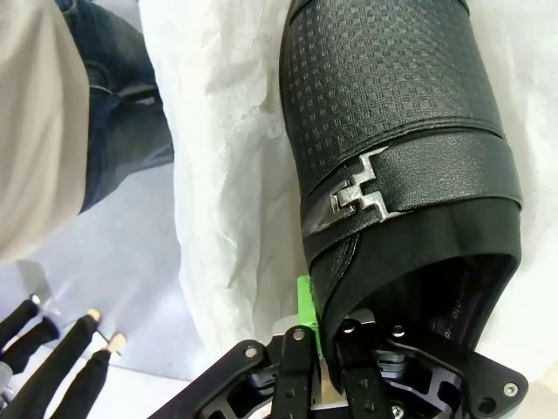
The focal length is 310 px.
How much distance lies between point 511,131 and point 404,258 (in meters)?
0.19

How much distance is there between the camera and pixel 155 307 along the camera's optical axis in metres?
1.46

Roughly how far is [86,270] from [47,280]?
400 mm

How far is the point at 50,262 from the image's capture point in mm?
1426

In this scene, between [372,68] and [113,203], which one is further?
[113,203]

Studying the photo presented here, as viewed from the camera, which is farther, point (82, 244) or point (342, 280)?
point (82, 244)

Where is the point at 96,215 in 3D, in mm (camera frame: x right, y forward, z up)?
(-880, 1278, 45)

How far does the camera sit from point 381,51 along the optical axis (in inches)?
4.24

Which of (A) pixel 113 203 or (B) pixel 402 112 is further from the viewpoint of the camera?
(A) pixel 113 203

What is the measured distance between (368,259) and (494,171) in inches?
2.19

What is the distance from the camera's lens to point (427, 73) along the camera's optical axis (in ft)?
0.33

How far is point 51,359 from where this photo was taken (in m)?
1.15

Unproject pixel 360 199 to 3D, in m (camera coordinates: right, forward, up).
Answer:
(0.025, 0.102, 0.008)

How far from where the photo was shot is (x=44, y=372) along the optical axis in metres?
1.05

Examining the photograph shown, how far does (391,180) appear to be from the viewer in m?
0.10

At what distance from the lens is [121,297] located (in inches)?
57.41

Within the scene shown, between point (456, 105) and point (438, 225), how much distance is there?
0.05 meters

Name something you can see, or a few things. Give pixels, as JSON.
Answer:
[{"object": "small metal buckle", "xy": [352, 197]}]
